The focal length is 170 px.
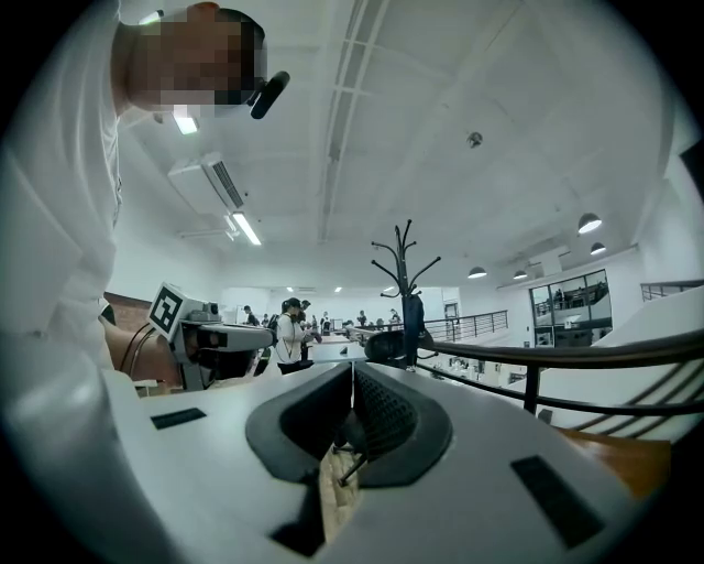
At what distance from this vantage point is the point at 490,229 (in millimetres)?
3769

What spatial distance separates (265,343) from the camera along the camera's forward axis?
21.1 cm

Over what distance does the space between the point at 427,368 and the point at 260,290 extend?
14.373 feet

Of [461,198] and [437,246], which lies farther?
[437,246]

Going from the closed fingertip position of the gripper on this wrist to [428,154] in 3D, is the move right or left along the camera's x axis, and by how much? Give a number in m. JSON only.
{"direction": "right", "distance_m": 1.191}

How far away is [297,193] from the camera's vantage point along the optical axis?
2.791 m

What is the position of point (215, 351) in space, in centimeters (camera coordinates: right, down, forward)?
(-19.5, 9.9, 18.4)

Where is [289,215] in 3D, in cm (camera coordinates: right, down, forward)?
(-139.6, -144.8, 337.5)

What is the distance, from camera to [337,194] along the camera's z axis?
3024 millimetres

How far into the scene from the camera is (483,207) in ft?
10.254

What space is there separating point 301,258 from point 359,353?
316.2 cm

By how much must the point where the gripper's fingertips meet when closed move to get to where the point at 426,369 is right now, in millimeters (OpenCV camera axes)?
(611, 680, 1125)

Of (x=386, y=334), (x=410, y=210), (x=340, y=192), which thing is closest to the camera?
(x=386, y=334)

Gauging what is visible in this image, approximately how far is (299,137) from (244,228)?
1.855m

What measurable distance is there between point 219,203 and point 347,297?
3.675 metres

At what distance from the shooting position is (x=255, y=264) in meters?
4.141

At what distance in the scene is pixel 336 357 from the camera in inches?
81.58

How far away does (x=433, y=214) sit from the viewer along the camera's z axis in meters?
3.590

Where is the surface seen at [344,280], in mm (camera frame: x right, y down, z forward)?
(-247, -34, 4614)

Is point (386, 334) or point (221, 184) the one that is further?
point (221, 184)

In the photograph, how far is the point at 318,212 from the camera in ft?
10.821

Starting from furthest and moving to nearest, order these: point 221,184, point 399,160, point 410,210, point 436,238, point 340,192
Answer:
point 436,238
point 410,210
point 340,192
point 399,160
point 221,184

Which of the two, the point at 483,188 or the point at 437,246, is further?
the point at 437,246

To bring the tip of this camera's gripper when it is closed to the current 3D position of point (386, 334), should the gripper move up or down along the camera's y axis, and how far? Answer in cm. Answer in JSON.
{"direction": "down", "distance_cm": 25.4}

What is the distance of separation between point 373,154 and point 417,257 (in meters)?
3.069

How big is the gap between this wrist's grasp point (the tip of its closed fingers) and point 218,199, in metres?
2.792

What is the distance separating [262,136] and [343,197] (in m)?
1.833
